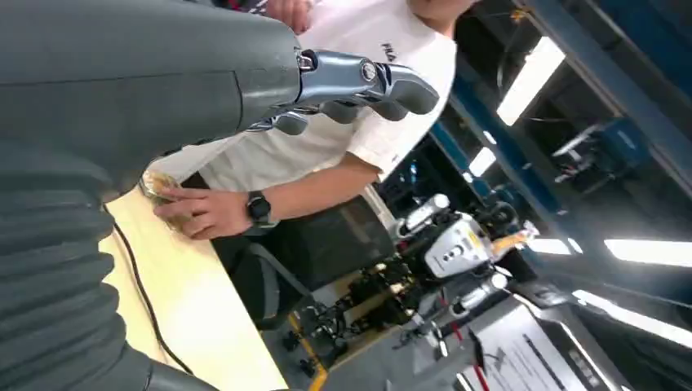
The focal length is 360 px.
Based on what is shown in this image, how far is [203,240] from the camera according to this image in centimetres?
68.9

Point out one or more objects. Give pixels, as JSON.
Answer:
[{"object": "card", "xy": [157, 185]}]

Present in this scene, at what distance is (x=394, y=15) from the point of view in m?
0.75

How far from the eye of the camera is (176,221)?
0.64 metres

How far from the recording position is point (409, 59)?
2.428ft

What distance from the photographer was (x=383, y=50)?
74.1 cm

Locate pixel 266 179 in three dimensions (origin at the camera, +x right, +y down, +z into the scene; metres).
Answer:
(-0.188, -0.043, 0.847)

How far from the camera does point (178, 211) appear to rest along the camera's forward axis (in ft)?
1.99

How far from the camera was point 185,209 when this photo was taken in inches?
23.98

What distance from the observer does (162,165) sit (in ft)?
2.15
